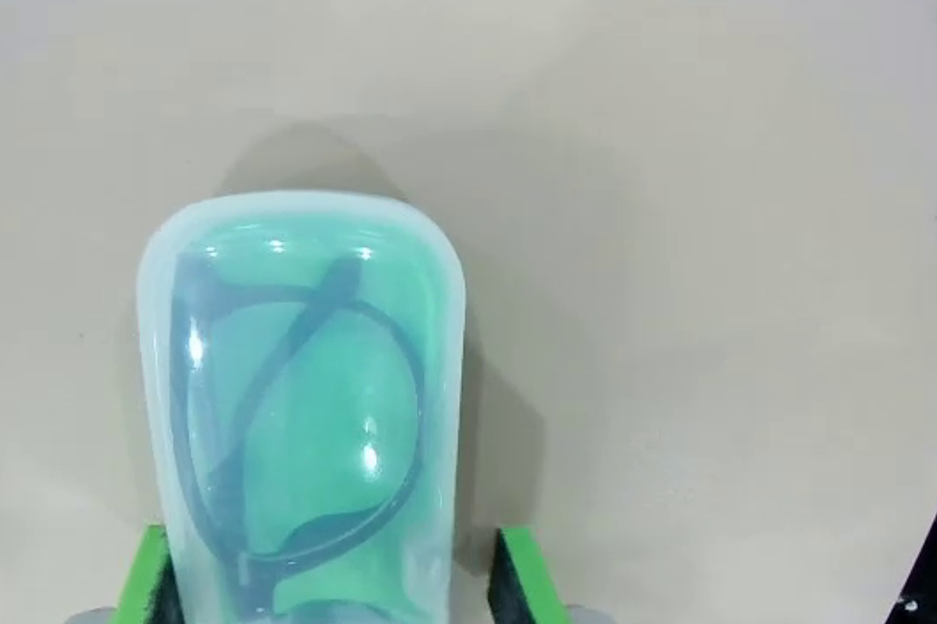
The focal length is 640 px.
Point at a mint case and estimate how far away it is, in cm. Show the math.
Position in the image: (303, 462)
Endpoints: (160, 487), (455, 478)
Span in the image = √((455 - 160)² + (487 - 478)²) = 295 px
Actual span ≈ 6.1 cm
Depth = focal length · actual span / span in the image = 640 · 6.1 / 295 = 13.2 cm
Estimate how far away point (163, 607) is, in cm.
12.1
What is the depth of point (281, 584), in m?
0.13
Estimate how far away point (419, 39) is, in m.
0.12
